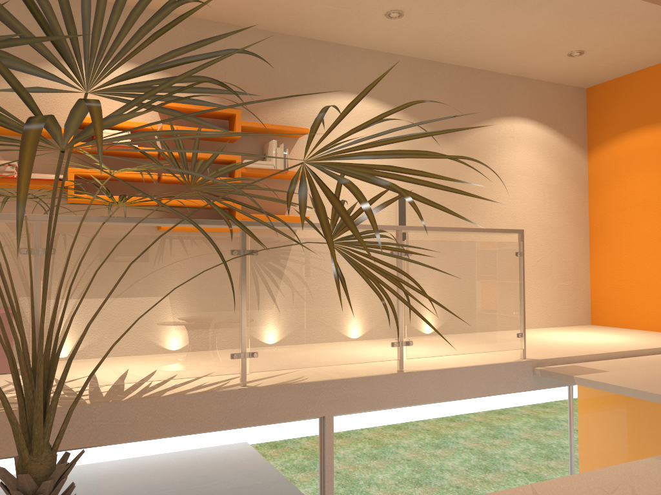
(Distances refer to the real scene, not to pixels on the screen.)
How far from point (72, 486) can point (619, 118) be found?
19.4ft

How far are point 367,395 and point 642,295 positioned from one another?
3713 millimetres

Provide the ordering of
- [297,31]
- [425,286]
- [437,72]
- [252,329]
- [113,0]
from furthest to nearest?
[437,72] > [297,31] > [113,0] > [425,286] > [252,329]

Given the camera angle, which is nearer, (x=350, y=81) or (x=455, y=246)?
(x=455, y=246)

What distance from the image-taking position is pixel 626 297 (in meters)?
5.84

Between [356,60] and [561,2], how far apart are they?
1.71 m

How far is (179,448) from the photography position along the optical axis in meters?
2.93

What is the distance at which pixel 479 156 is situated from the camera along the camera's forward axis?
5638 millimetres

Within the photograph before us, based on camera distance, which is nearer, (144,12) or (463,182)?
(463,182)

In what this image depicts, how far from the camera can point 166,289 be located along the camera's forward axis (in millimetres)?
2918

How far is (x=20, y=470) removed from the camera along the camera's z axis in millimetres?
2017

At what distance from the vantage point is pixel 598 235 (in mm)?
6143

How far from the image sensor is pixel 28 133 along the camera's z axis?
787mm

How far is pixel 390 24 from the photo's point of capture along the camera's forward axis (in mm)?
4622

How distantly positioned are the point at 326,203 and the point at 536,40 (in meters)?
2.31

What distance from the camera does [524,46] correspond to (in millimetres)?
5101

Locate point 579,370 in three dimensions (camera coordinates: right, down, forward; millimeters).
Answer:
(1646, 815, 3776)

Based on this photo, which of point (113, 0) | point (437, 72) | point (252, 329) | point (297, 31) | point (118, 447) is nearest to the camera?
point (118, 447)

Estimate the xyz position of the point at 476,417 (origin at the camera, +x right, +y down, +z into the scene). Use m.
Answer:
(0.95, 1.11, 3.74)

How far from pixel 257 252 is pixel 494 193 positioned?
10.9 feet

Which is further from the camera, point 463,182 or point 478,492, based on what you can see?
point 478,492

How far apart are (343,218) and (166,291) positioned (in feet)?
5.29

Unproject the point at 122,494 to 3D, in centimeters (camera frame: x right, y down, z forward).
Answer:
(-102, 121, 280)
